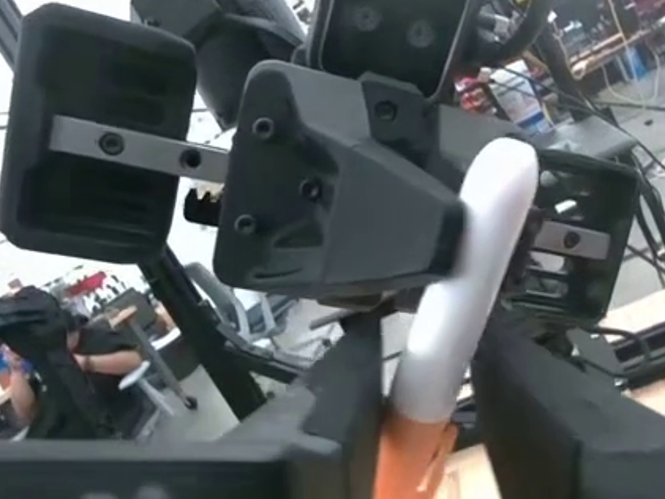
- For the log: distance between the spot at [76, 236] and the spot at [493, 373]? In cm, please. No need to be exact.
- Around 12 cm
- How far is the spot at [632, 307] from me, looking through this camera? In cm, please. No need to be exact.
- Around 64 cm
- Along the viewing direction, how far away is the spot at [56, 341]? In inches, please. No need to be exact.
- Around 34 in
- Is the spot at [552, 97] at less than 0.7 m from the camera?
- No
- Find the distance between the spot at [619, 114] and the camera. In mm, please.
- Around 4100 mm
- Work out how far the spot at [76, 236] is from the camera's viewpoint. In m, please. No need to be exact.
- Around 0.15 m
